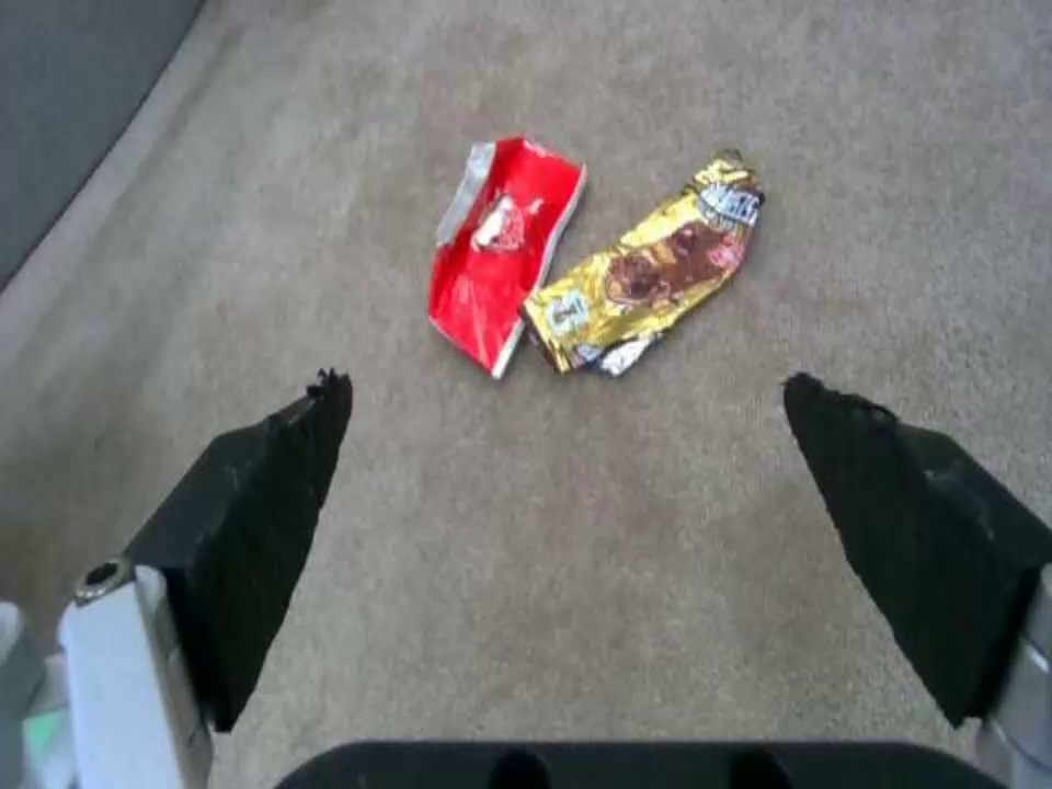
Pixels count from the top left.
Let's figure out how wide the red wrapper at pixel (499,252) is. -> 3.3 inches
What distance is the red wrapper at pixel (499,252) from the camera at? -> 16.1 inches
